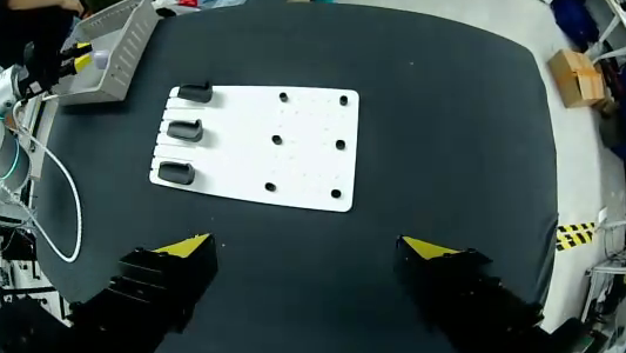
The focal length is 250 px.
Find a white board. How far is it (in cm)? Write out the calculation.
Pixel: (236, 159)
Edge pixels: (250, 200), (259, 87)
Span in the image = √((259 − 250)² + (200 − 87)²) = 113 px
True span ≈ 15.6 cm
Distance from the camera = focal length × true span / span in the image = 250 × 15.6 / 113 = 34.5 cm
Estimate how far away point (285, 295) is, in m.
0.275
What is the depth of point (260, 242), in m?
0.296
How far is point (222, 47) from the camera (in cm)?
38.4
